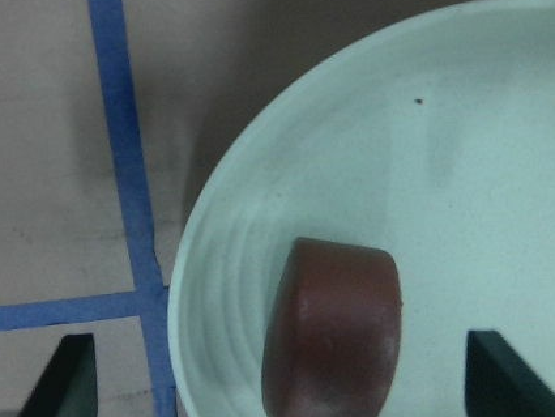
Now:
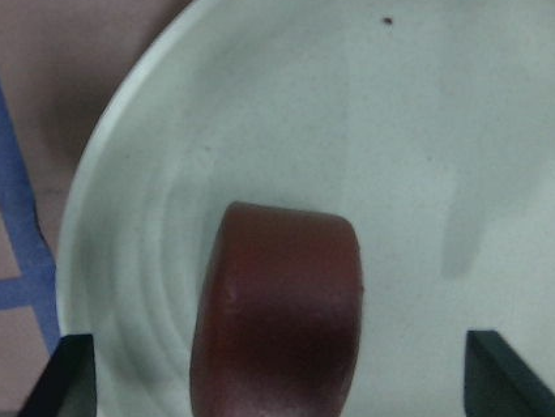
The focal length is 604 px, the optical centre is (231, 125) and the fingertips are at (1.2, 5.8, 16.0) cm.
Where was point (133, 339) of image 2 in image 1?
[214, 348]
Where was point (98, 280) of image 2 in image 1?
[196, 295]
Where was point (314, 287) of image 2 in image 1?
[362, 307]
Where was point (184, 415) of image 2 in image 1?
[251, 414]
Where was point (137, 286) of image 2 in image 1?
[220, 304]
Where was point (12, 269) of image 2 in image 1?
[128, 285]
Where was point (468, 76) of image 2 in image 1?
[479, 143]
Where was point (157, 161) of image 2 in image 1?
[242, 204]
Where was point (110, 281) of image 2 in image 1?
[201, 300]
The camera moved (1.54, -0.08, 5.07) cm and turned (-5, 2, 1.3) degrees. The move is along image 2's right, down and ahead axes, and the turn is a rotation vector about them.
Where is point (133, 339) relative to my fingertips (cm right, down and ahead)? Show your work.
In image 1: (214, 348)
Lens distortion: small
With the camera's turn undone = (214, 348) rotated by (5, -2, -1.3) degrees = (198, 291)
Shift in x = 198 − 133 = 65 px
Pixels from centre = 198 − 231 = -33 px
Depth = (focal length × move right − pixels from centre × move ahead) / shift = (604 × 1.54 − (-33) × 5.07) / 65 = (930.16 − (-167.31)) / 65 = 1097.47 / 65 = 16.9 cm
Right of the camera = (x − centre x) × depth / focal length = (133 − 231) × 16.9 / 604 = -2.7 cm
Down from the camera = (y − centre y) × depth / focal length = (339 − 125) × 16.9 / 604 = 6.0 cm
From the fingertips = (right, down, depth) − fingertips = (-2.7, 6.0, 16.9) − (1.2, 5.8, 16.0) = (-3.9, 0.2, 0.9) cm
Would the fingertips close on that exact spot? maybe
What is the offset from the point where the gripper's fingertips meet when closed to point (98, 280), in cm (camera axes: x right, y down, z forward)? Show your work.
In image 1: (196, 295)
Lens distortion: small
With the camera's turn undone = (196, 295) rotated by (5, -2, -1.3) degrees = (179, 241)
Shift in x = 179 − 98 = 81 px
Pixels from centre = 179 − 231 = -52 px
Depth = (focal length × move right − pixels from centre × move ahead) / shift = (604 × 1.54 − (-52) × 5.07) / 81 = (930.16 − (-263.64)) / 81 = 1193.8 / 81 = 14.7 cm
Right of the camera = (x − centre x) × depth / focal length = (98 − 231) × 14.7 / 604 = -3.2 cm
Down from the camera = (y − centre y) × depth / focal length = (280 − 125) × 14.7 / 604 = 3.8 cm
From the fingertips = (right, down, depth) − fingertips = (-3.2, 3.8, 14.7) − (1.2, 5.8, 16.0) = (-4.4, -2.0, -1.3) cm
Would the fingertips close on that exact spot? no
